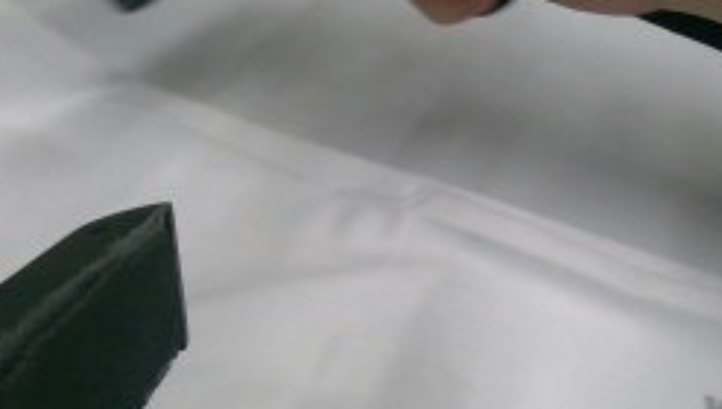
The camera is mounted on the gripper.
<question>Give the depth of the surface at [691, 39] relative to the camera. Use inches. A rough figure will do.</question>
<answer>14 in</answer>
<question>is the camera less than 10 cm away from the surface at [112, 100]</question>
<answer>No</answer>
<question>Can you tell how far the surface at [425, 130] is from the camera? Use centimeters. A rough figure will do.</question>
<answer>27 cm</answer>
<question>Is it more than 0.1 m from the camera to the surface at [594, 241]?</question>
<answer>Yes</answer>
